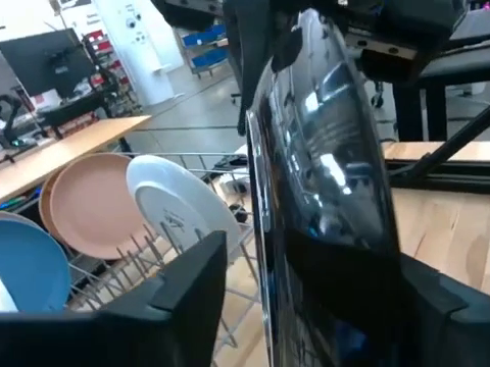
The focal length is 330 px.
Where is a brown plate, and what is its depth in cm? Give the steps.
Pixel: (98, 220)
Edges: (82, 157), (106, 258)
Apparent span = √((106 - 82)² + (258 - 157)²) = 104 px
Actual span ≈ 18.5 cm
Distance from the camera = focal length · actual span / apparent span = 330 · 18.5 / 104 = 58.7 cm
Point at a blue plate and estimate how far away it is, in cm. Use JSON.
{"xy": [5, 245], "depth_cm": 49.5}
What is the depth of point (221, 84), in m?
5.599
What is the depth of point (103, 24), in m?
4.730
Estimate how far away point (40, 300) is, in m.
0.506
